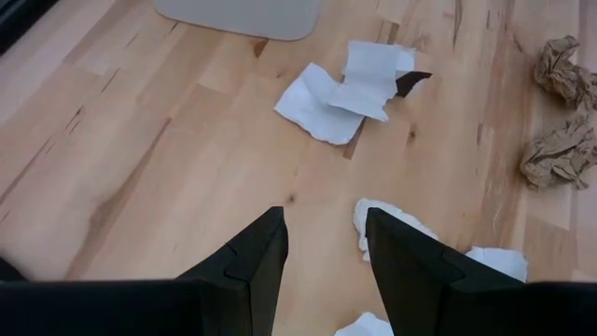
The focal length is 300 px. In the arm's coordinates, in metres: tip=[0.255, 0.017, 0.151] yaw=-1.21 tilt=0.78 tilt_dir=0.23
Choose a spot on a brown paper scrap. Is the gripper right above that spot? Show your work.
Brown paper scrap: at (564, 78)
Where the gripper would land: (289, 270)
Gap right in the image ≈ 0.296 m
Gap up in the image ≈ 0.199 m
Image right, in the arm's axes = (cos(yaw), sin(yaw)) = (cos(-1.21), sin(-1.21)) = (0.353, -0.936)
Image up, in the arm's axes = (-sin(yaw), cos(yaw)) = (0.936, 0.353)
Move = gap right · image right + gap up · image up = 0.296 · (0.353, -0.936) + 0.199 · (0.936, 0.353) = (0.291, -0.207) m
Target = tip + move = (0.255, 0.017) + (0.291, -0.207) = (0.546, -0.190) m
Distance to move = √(0.291² + (-0.207)²) = 0.357 m
Lined up (within 0.02 m)? 0.357 ≥ 0.02, so no
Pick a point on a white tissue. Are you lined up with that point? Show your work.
White tissue: at (506, 260)
Where the gripper would land: (289, 270)
Gap right in the image ≈ 0.179 m
Gap up in the image ≈ 0.006 m
Image right, in the arm's axes = (cos(yaw), sin(yaw)) = (cos(-1.21), sin(-1.21)) = (0.353, -0.936)
Image up, in the arm's axes = (-sin(yaw), cos(yaw)) = (0.936, 0.353)
Move = gap right · image right + gap up · image up = 0.179 · (0.353, -0.936) + 0.006 · (0.936, 0.353) = (0.069, -0.165) m
Target = tip + move = (0.255, 0.017) + (0.069, -0.165) = (0.324, -0.148) m
Distance to move = √(0.069² + (-0.165)²) = 0.179 m
Lined up (within 0.02 m)? 0.179 ≥ 0.02, so no
